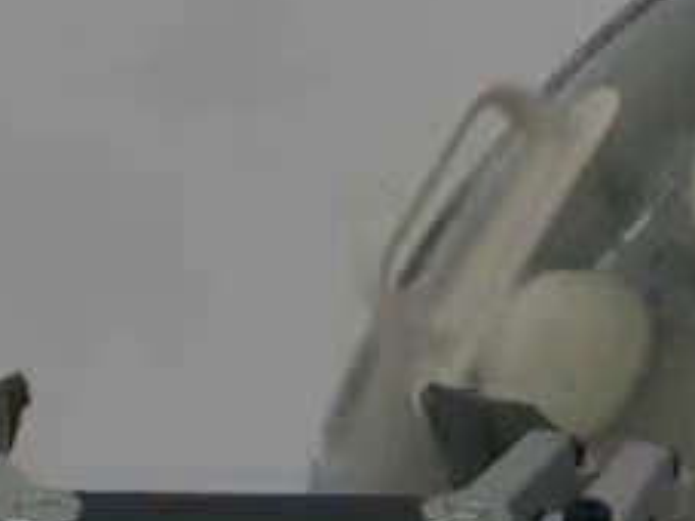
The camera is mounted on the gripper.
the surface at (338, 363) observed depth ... 68.6 centimeters
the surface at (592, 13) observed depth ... 71.0 centimeters
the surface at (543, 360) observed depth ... 41.1 centimeters
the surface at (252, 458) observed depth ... 67.0 centimeters
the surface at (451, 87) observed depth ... 68.9 centimeters
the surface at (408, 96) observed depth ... 68.4 centimeters
